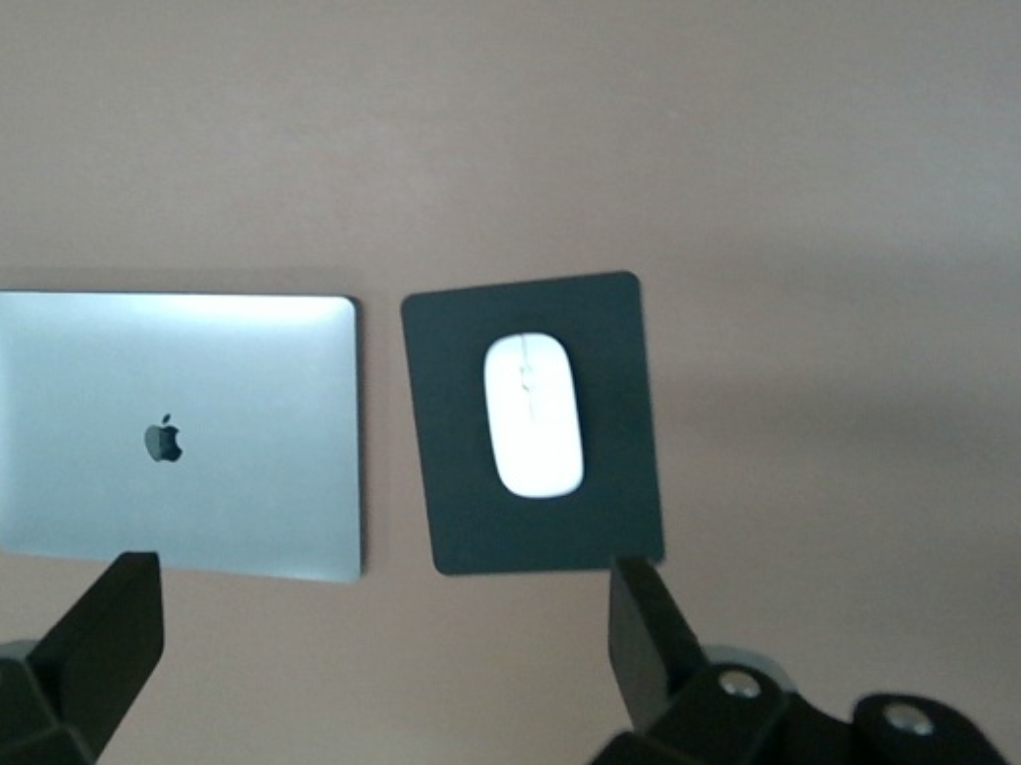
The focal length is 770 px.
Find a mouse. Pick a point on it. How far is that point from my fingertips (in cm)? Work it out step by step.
Where the fingertips would meet: at (385, 595), depth ≈ 16.4 cm
Mouse: at (534, 415), depth ≈ 51.0 cm
Forward = object depth - fingertip depth = 51.0 - 16.4 = 34.6 cm
Right of the fingertips ≈ 7.8 cm
Down from the fingertips ≈ 1.0 cm
Distance = √(forward² + right² + down²) = √(34.6² + 7.8² + 1.0²) = 35.5 cm
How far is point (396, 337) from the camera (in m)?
0.543
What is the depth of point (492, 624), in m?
0.557
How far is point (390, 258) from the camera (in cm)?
53.5
